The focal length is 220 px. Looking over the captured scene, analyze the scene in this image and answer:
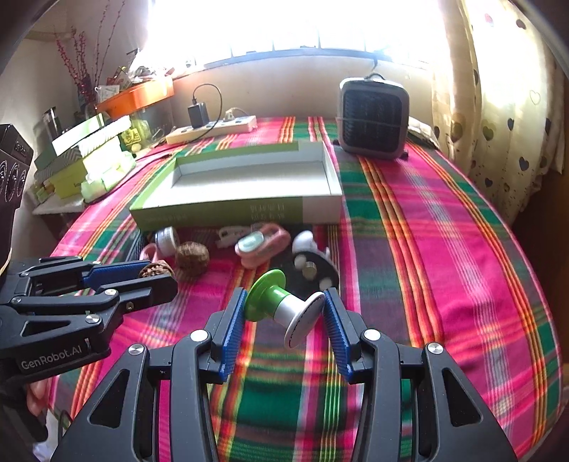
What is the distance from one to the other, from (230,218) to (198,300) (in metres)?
0.090

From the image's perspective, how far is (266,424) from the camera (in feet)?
0.313

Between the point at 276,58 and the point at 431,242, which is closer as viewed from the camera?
the point at 431,242

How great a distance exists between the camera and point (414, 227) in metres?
0.204

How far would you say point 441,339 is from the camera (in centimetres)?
11.7

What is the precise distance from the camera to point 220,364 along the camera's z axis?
0.068 m

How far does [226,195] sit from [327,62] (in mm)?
543

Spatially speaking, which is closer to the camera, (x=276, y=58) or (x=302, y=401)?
(x=302, y=401)

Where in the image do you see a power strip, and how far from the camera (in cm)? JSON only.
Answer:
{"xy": [216, 131], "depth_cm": 48.6}

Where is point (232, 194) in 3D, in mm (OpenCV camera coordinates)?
(-64, -56, 272)

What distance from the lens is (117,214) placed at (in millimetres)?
284

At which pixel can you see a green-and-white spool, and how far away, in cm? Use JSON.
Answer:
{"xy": [284, 308], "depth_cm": 10.1}

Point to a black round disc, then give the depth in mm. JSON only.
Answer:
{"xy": [313, 272], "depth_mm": 147}

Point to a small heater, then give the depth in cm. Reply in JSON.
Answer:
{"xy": [373, 118], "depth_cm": 27.8}

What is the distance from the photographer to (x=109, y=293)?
3.34 inches

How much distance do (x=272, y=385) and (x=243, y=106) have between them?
2.391 feet

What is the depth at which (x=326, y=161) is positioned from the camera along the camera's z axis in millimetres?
279

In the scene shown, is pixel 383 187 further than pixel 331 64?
No

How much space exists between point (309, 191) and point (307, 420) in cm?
23.3

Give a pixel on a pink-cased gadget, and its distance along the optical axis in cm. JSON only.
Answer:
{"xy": [261, 245], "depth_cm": 17.9}

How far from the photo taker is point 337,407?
0.329 ft

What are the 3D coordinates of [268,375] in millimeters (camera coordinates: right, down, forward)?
(-9, 88, 120)
